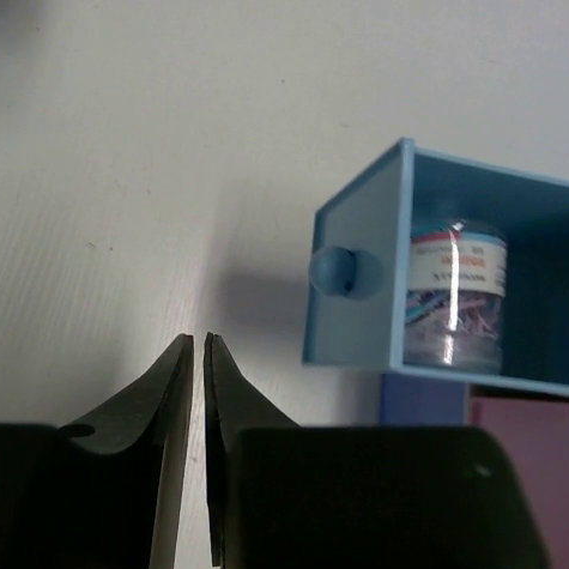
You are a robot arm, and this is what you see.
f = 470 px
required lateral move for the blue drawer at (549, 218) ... right
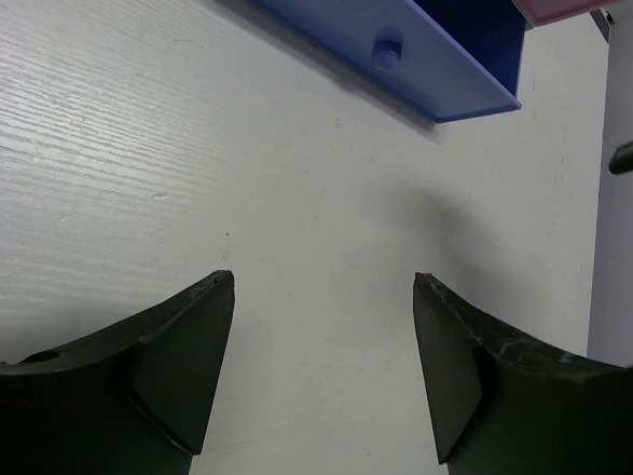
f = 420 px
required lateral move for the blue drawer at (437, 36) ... right
